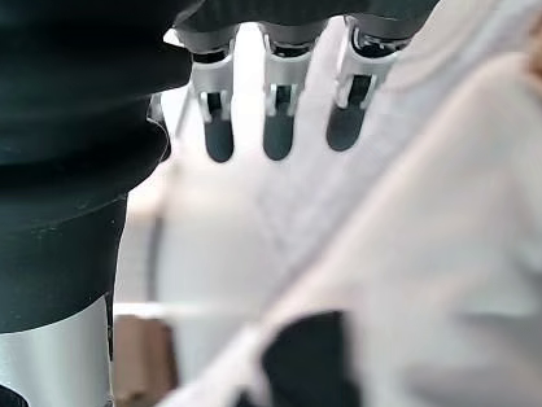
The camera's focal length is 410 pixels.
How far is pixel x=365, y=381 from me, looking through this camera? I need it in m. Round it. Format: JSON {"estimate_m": 0.36}
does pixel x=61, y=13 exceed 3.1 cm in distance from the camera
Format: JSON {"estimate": true}
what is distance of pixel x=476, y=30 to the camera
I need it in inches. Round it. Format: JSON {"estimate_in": 32}
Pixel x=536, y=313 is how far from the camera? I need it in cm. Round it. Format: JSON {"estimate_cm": 38}
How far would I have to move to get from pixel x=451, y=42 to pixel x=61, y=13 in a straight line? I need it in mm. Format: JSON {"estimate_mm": 912}
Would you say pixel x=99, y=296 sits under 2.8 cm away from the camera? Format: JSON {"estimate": false}
